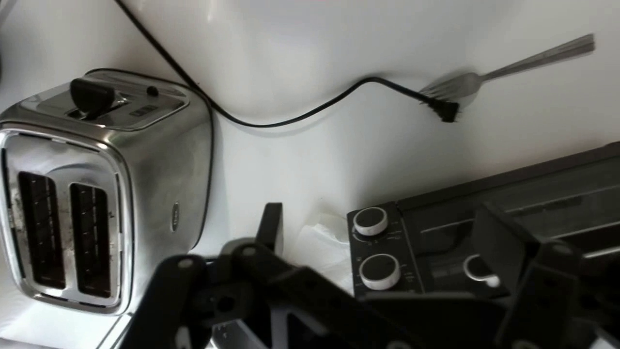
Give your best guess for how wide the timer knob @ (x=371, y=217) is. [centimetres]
About 4.2 centimeters

